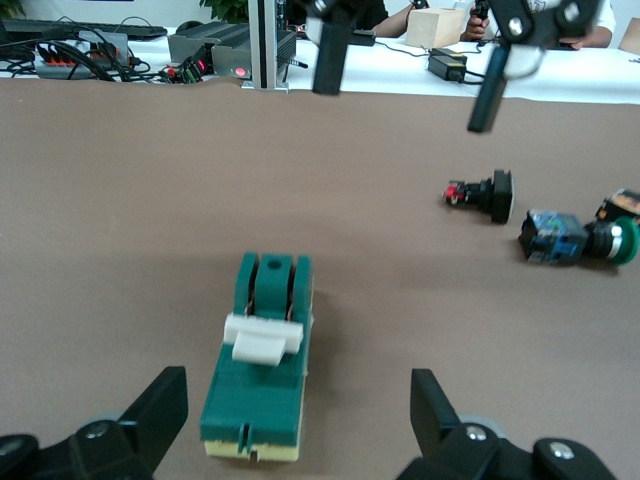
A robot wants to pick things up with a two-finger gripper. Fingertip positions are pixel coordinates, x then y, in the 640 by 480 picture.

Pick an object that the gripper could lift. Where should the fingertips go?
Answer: [[518, 218], [566, 273]]

